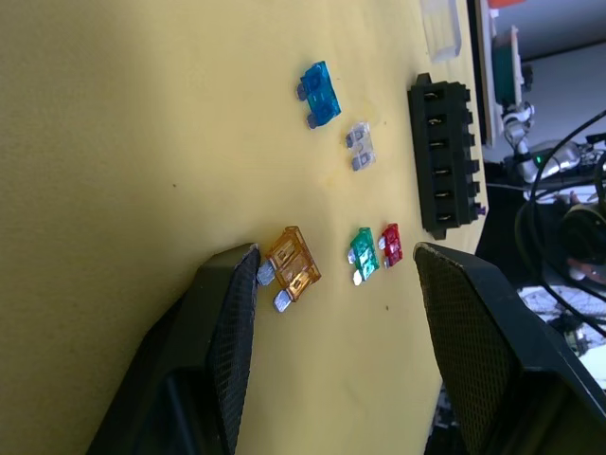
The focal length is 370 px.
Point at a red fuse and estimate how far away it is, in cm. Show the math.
Location: (390, 244)
Opposite edges: (386, 228), (392, 264)
Size in pixels = √((392 − 386)² + (264 − 228)²) = 36 px
True size ≈ 1.8 cm
Depth = focal length × true size ÷ size in pixels = 370 × 1.8 ÷ 36 = 18.5 cm
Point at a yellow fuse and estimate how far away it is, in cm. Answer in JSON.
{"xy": [289, 263], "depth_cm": 10.4}
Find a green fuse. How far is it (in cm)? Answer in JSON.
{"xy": [361, 255], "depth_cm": 14.5}
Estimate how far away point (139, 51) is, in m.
0.07
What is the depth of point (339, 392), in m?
0.12
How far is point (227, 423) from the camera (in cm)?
6.4
